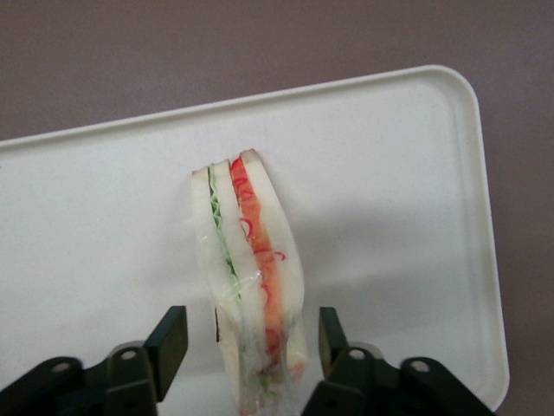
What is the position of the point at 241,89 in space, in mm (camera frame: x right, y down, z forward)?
(-26, -84, 230)

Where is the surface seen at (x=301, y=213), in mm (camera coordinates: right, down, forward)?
(16, 1, 239)

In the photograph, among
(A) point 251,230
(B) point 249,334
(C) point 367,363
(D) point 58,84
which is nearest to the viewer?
(C) point 367,363

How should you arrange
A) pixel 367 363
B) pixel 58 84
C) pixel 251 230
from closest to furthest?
1. pixel 367 363
2. pixel 251 230
3. pixel 58 84

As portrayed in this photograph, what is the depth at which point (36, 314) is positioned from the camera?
0.762 ft

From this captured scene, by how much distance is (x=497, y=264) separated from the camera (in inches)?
10.10

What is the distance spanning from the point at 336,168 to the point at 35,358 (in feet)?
0.821

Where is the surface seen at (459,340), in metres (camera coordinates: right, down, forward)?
(0.139, 0.099, 0.258)

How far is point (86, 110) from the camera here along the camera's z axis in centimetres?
22.4

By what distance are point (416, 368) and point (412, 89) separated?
198 mm

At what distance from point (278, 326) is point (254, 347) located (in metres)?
0.014

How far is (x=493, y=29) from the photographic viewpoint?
23.9cm

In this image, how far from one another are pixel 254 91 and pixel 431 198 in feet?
0.487

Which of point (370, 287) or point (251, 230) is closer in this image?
point (251, 230)

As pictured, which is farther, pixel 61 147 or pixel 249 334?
pixel 61 147

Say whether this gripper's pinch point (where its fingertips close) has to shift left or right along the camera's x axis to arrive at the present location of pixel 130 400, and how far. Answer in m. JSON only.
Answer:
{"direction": "left", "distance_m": 0.026}

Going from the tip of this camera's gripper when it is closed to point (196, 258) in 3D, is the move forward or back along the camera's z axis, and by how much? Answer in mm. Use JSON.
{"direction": "forward", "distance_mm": 73}

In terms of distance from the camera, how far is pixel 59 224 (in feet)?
0.746

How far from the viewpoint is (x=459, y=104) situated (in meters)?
0.240

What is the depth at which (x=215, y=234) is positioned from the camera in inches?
7.23

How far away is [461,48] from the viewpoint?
0.781 ft

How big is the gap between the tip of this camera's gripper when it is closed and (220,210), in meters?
0.064

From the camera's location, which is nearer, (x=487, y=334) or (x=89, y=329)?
(x=89, y=329)

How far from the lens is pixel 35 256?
0.228 m

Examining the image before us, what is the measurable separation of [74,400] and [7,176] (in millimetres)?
189

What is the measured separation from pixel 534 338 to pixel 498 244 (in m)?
0.083

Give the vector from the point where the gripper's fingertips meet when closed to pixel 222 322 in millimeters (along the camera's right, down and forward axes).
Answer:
(-17, 3, 6)
